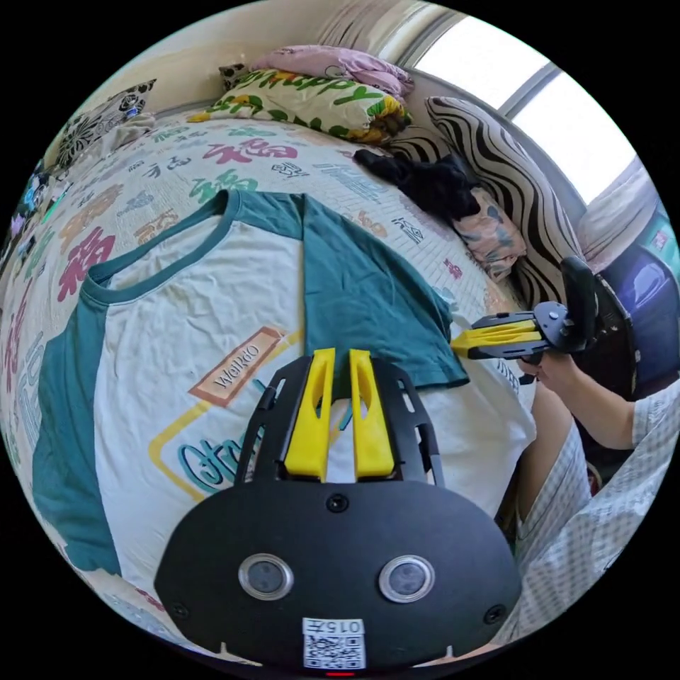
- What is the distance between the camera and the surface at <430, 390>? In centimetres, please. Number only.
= 21.2
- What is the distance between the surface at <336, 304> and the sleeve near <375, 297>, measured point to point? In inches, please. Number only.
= 1.9
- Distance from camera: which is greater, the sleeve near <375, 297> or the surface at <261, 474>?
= sleeve near <375, 297>
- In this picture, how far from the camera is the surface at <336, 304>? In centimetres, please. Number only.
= 19.6
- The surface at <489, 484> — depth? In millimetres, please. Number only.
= 192
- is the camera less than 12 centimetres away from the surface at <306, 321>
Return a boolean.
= False
